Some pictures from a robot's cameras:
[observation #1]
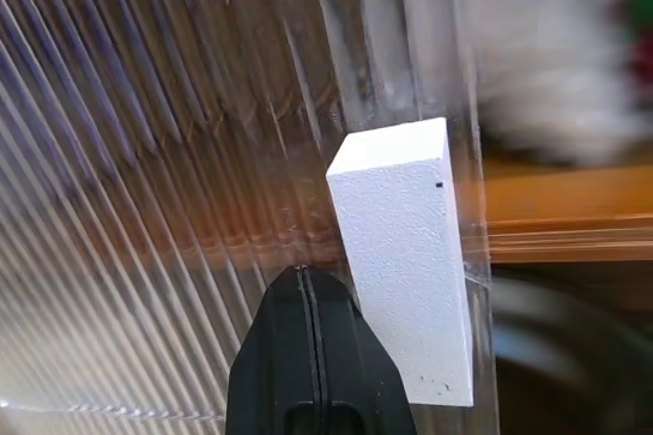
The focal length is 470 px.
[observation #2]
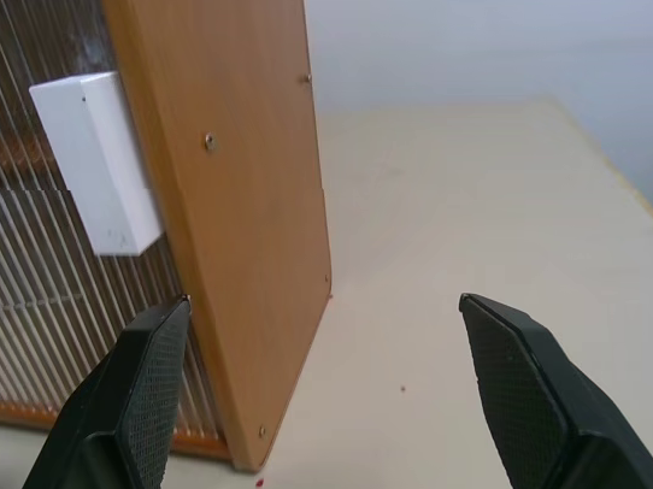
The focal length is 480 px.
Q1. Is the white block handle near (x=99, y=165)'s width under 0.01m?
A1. No

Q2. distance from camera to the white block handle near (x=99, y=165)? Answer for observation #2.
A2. Approximately 0.137m.

